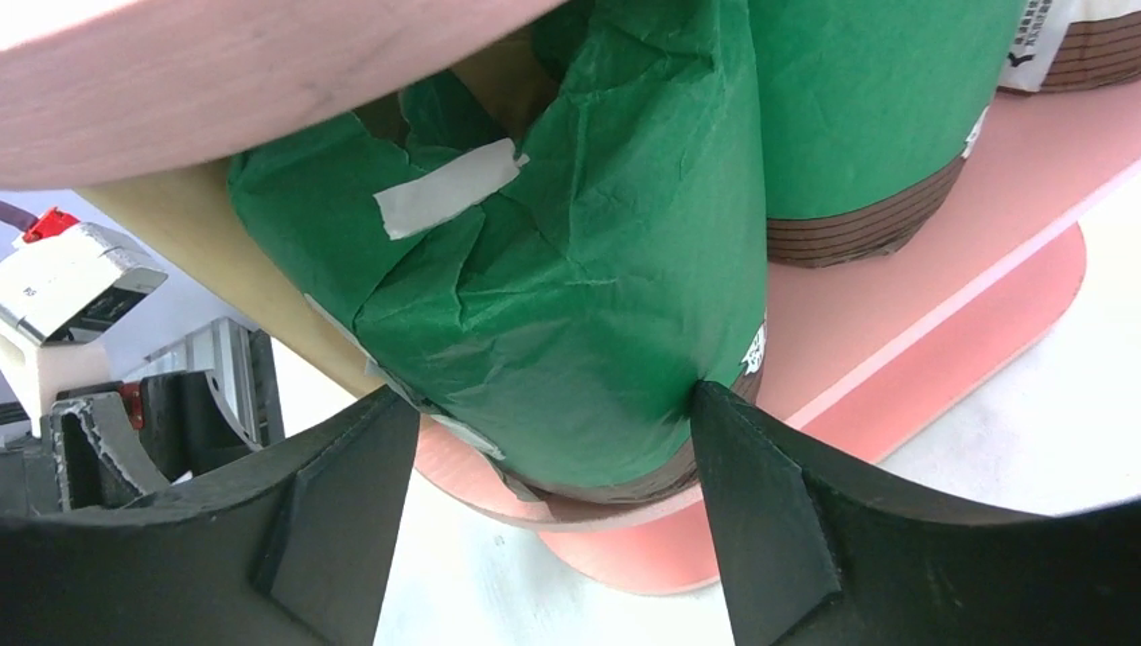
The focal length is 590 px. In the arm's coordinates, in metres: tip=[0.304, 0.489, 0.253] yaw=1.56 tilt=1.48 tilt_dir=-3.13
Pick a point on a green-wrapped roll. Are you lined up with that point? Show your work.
Green-wrapped roll: pixel (877, 67)
Spot straight below the gripper: (554, 393)
Error right in the picture ≈ 0.087 m
Error up in the picture ≈ 0.050 m
Picture right, in the arm's axes = (cos(yaw), sin(yaw)) = (cos(1.56), sin(1.56)) = (0.011, 1.000)
Picture up, in the arm's axes = (-sin(yaw), cos(yaw)) = (-1.000, 0.011)
Move = error right · picture right + error up · picture up = 0.087 · (0.011, 1.000) + 0.050 · (-1.000, 0.011) = (-0.049, 0.088) m
Goal = tip + move = (0.304, 0.489) + (-0.049, 0.088) = (0.255, 0.577) m
Distance to move = √((-0.049)² + 0.088²) = 0.101 m
Lined up (within 0.02 m)? 0.101 ≥ 0.02, so no
